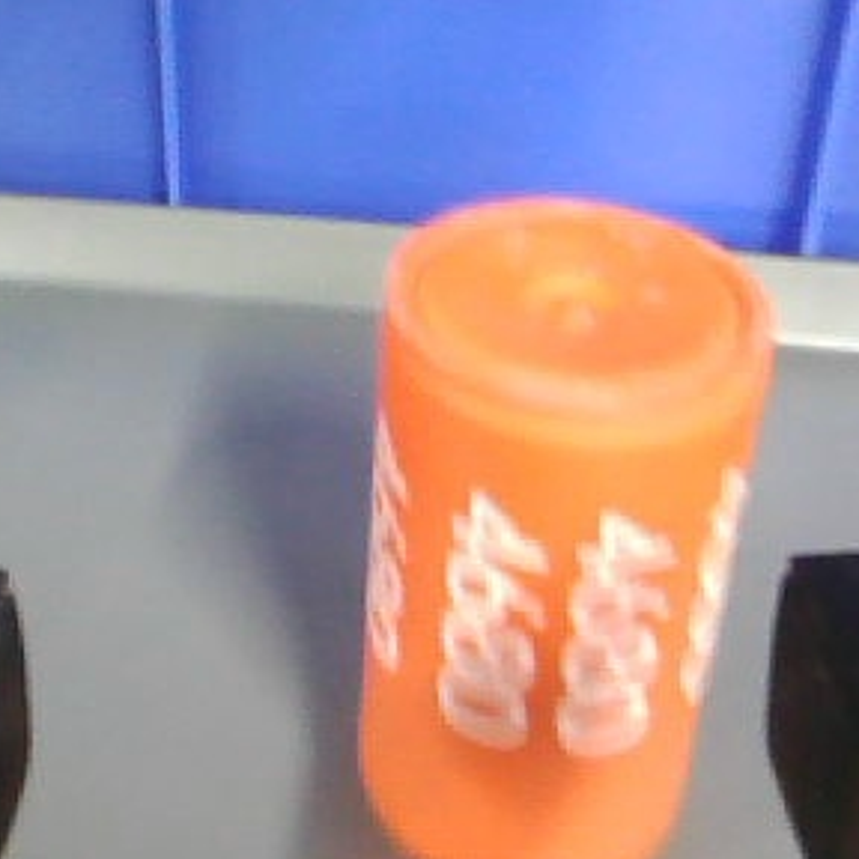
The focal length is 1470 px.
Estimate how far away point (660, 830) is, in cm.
20.3
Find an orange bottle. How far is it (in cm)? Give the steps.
Pixel: (577, 347)
Edges: (370, 539), (728, 560)
Apparent size = √((728 - 370)² + (560 - 539)²) = 359 px
Real size ≈ 4.4 cm
Distance from the camera = focal length · real size / apparent size = 1470 · 4.4 / 359 = 18.0 cm
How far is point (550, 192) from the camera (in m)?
0.33
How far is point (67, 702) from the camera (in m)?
0.23
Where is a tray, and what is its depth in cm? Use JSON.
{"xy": [105, 404], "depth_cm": 29.1}
